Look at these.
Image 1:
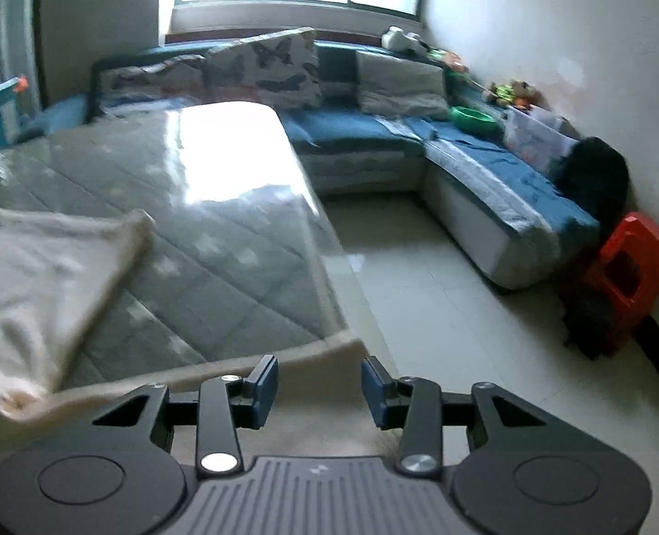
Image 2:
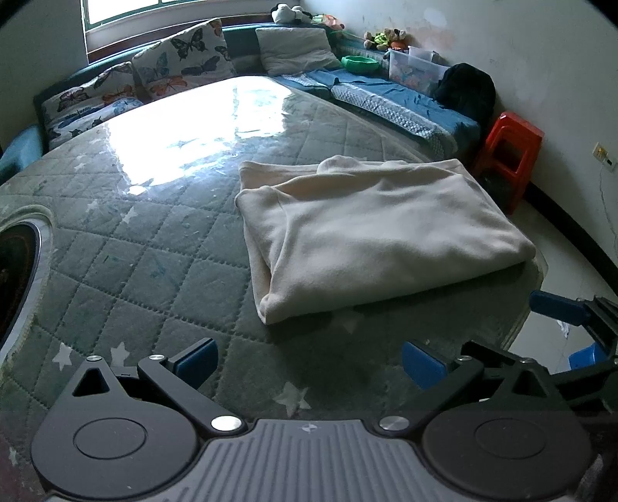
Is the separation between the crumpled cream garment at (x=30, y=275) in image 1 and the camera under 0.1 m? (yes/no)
no

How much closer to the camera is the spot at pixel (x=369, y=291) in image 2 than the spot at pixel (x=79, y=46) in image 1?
1.07 m

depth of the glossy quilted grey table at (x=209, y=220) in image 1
about 0.29 m

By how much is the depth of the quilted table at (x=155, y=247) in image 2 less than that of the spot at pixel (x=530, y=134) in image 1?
1.22 m

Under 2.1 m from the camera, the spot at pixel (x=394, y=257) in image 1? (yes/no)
yes

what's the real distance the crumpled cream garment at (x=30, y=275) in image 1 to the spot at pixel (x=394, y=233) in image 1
about 1.42 m

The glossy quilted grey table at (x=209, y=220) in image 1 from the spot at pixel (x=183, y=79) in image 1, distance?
about 1.67 m

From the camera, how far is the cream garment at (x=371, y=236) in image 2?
about 0.20 m

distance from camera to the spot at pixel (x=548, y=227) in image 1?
about 1.05 m

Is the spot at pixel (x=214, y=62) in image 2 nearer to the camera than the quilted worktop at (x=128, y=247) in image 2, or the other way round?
the quilted worktop at (x=128, y=247) in image 2

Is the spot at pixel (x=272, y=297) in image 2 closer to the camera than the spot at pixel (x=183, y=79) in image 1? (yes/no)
yes

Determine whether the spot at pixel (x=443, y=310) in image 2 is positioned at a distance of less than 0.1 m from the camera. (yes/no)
no

